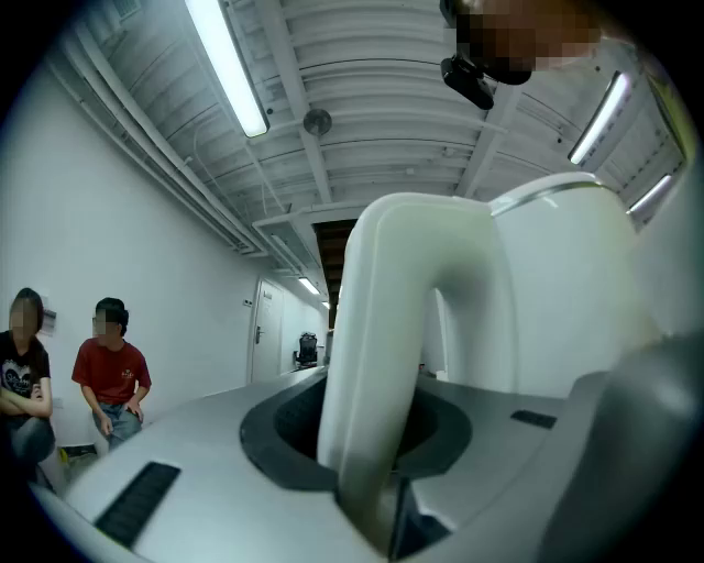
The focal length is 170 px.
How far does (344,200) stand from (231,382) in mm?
3119

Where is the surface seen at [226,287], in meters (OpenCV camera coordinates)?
(-1.912, 0.069, 2.168)

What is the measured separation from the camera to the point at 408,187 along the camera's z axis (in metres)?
1.864

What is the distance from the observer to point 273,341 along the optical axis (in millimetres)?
3381

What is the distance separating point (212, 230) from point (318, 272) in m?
2.515

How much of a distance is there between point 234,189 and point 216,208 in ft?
1.115

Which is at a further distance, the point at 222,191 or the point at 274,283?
the point at 274,283

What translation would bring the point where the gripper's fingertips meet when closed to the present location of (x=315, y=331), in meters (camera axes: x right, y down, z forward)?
(-1.254, 1.593, 5.305)

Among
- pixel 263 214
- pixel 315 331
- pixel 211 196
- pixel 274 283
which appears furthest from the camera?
pixel 315 331

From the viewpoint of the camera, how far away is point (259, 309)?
296.8cm

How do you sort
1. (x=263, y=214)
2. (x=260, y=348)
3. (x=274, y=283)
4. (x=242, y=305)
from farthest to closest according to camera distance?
(x=274, y=283) → (x=260, y=348) → (x=242, y=305) → (x=263, y=214)

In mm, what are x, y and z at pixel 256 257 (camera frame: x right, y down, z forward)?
(-1862, -494, 2970)

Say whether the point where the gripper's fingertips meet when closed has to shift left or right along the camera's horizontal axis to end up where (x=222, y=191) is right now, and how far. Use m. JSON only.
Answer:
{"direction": "left", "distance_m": 1.670}

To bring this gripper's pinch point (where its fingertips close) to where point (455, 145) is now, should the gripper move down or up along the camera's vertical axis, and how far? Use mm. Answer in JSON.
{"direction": "up", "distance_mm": 1489}

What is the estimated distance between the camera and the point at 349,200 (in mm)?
1950

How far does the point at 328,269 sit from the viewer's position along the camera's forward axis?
2828 mm

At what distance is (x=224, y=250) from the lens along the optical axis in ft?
7.067

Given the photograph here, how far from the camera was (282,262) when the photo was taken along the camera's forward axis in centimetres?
326.0

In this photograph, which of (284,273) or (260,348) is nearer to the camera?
(260,348)

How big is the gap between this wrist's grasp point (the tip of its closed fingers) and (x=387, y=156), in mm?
2009

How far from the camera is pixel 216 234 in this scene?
1973mm

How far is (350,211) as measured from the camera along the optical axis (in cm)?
194.5

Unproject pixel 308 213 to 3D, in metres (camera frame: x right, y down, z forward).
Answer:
(-0.542, -0.866, 1.947)

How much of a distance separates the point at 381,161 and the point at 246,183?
1.602m

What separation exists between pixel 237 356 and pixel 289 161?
2.881m

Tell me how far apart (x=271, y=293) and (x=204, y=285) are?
1.698m

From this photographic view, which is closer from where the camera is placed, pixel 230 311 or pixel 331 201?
pixel 331 201
